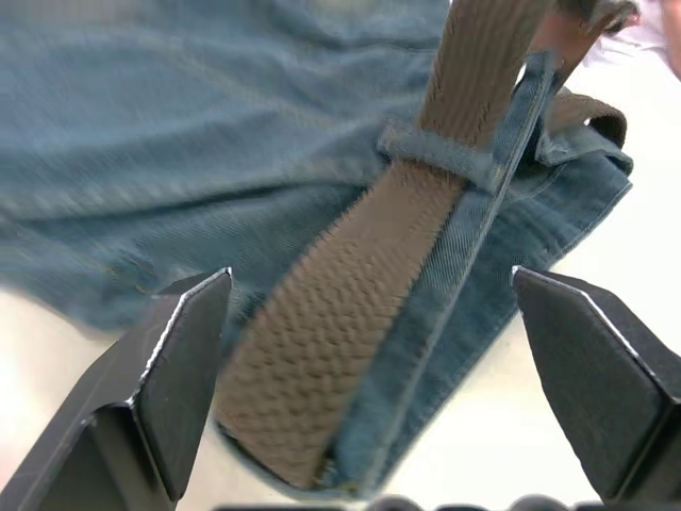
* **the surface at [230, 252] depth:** 16.2 cm
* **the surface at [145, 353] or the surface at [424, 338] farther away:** the surface at [424, 338]
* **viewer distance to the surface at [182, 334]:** 7.1 cm
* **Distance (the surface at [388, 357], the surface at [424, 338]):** 1.6 cm
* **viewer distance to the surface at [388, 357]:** 14.7 cm
